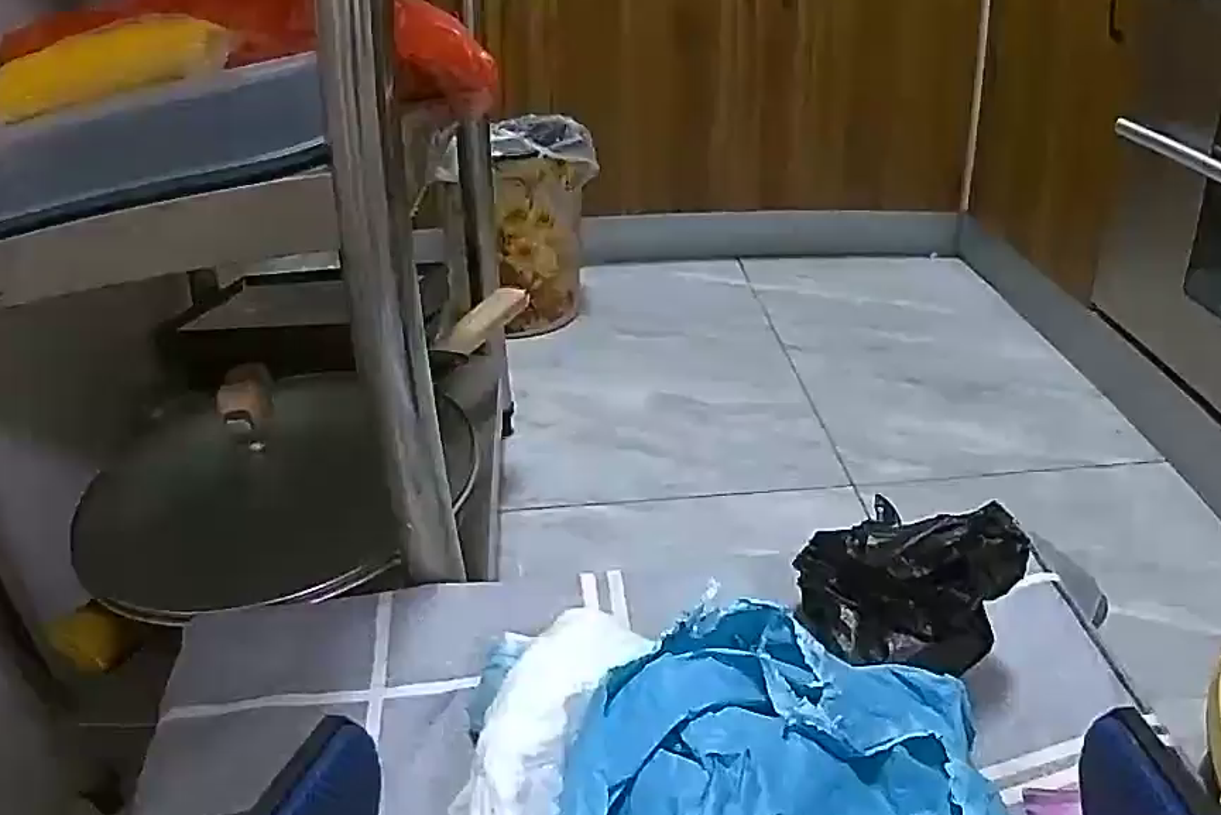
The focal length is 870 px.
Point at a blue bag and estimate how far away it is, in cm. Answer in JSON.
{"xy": [789, 802], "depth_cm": 29.3}
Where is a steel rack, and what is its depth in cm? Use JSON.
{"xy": [374, 125], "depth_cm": 34.6}
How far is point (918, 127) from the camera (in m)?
1.489
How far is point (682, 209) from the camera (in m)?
1.515
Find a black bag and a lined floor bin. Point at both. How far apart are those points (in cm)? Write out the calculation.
Black bag: at (911, 582), depth ≈ 39.4 cm
Lined floor bin: at (537, 225), depth ≈ 120.7 cm
Gap in the image plane ≈ 55.6 cm
Depth gap = 120.7 − 39.4 = 81.3 cm
Total distance = √(gap in the image plane² + depth gap²) = √(55.6² + 81.3²) = 98.5 cm
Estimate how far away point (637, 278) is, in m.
1.506
